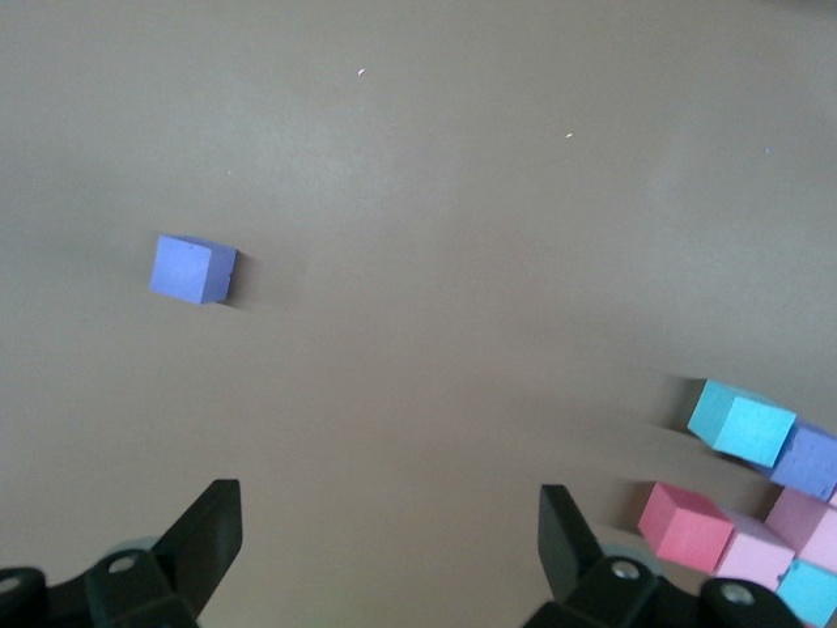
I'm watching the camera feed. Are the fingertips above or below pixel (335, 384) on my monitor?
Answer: below
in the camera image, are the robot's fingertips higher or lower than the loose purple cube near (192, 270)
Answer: lower
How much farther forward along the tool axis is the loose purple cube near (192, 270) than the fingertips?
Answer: 36.7 cm
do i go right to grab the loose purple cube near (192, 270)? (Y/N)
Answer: N
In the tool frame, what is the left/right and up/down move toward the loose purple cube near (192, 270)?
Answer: left 22.8 cm / up 8.1 cm
